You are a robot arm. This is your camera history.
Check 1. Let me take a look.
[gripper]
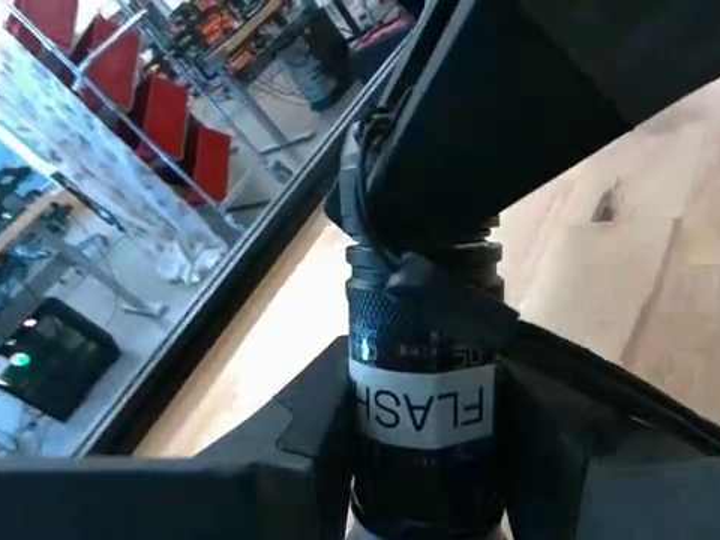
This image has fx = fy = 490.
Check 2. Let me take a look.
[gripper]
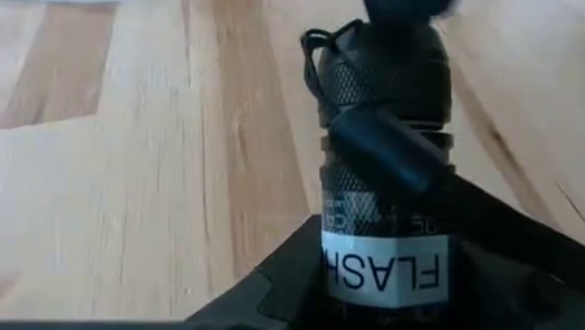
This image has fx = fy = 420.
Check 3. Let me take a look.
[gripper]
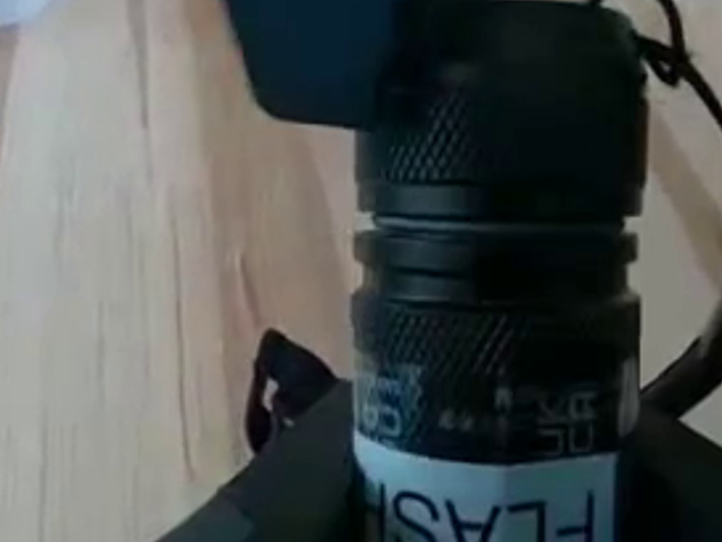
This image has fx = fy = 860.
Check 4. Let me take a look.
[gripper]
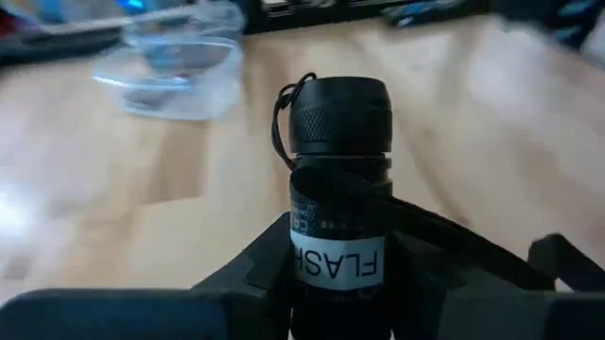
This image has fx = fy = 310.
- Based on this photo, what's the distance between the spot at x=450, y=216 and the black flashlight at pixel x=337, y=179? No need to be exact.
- They're about 0.16 metres apart.
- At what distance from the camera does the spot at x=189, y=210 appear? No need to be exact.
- 0.22 metres from the camera.
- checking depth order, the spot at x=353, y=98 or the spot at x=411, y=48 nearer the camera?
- The closer one is the spot at x=353, y=98.
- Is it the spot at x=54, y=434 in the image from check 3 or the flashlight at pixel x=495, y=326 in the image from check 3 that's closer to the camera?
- The closer one is the flashlight at pixel x=495, y=326 in the image from check 3.
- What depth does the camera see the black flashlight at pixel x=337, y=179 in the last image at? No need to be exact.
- Somewhere near 0.07 metres.
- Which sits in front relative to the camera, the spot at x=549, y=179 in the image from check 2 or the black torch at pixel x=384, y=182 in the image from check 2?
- The black torch at pixel x=384, y=182 in the image from check 2 is closer to the camera.
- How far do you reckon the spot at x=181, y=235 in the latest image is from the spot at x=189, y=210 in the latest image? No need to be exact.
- That's roughly 0.02 metres.
